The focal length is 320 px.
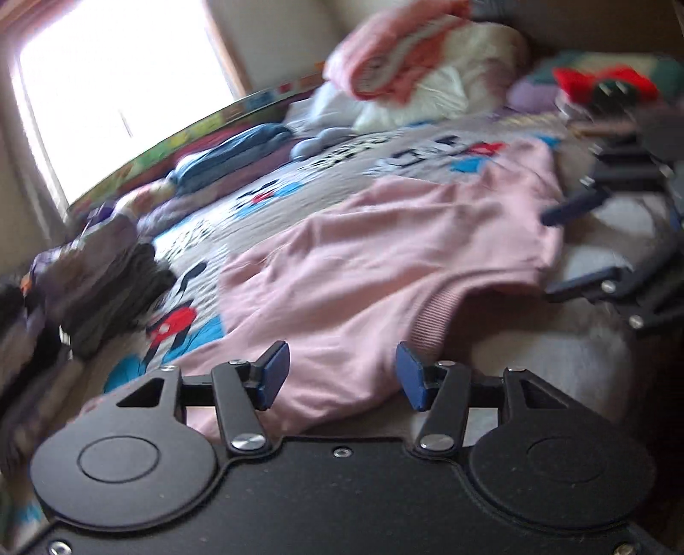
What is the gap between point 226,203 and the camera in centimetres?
104.0

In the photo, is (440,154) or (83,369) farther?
(440,154)

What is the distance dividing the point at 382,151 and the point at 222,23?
161.8 centimetres

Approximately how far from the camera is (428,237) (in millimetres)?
290

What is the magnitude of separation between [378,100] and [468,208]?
3.007 feet

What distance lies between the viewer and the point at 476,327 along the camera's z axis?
19.8cm

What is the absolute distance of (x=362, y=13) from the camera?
1.480 m

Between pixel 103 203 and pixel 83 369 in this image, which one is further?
pixel 103 203

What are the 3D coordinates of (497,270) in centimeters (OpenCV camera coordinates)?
(11.0, -0.3, 21.1)

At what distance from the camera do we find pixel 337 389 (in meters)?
0.174

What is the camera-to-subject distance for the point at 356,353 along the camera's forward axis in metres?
0.197

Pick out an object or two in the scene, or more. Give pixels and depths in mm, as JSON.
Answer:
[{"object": "plain pink garment", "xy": [368, 256], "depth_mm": 302}]

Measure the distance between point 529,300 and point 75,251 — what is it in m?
0.588

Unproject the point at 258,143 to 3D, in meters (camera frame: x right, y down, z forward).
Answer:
(-0.386, -0.598, 1.326)

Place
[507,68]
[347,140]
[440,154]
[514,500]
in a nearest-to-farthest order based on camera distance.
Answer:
[514,500] < [440,154] < [507,68] < [347,140]

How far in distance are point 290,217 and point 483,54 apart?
80.5cm

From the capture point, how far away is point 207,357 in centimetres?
22.7

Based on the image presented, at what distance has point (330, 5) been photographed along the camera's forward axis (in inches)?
63.28
